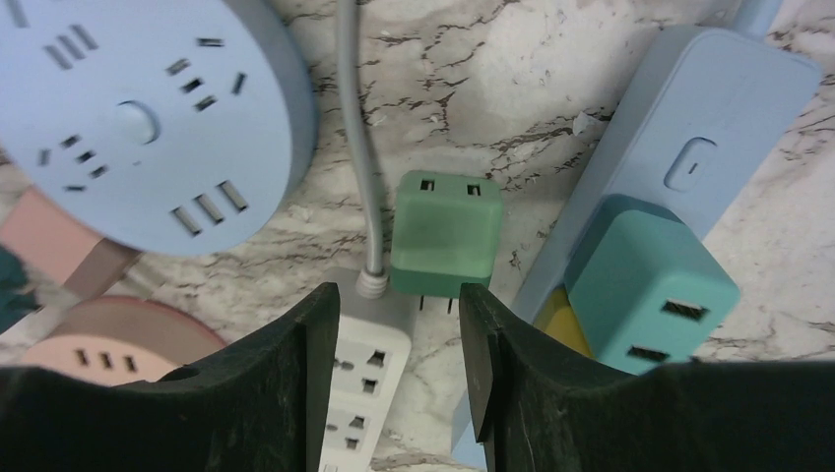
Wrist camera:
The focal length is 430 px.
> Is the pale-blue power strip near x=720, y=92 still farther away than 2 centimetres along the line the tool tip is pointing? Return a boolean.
true
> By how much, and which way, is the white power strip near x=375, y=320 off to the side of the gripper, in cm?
left: 1.2 centimetres
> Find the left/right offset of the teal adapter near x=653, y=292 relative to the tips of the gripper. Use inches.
right: 2.7 inches
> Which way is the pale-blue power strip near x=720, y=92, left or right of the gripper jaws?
right
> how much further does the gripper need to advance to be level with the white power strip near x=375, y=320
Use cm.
0.9 centimetres
